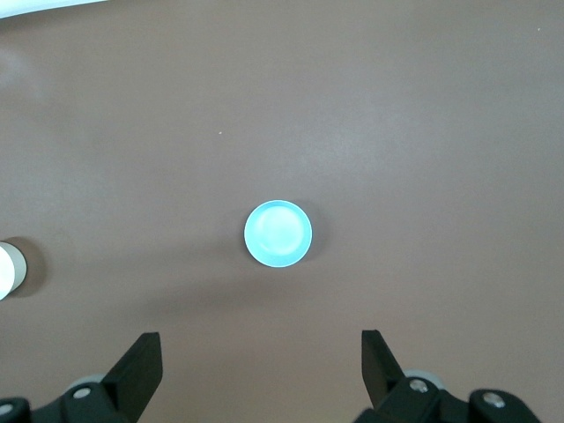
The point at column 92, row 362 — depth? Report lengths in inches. 26.8 in
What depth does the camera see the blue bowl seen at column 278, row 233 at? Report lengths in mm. 645 mm
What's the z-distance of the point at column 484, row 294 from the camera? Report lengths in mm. 649 mm
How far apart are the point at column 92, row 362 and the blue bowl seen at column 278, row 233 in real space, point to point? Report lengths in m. 0.460 m
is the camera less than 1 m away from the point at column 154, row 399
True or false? True
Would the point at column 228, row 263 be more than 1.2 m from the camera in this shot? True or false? False
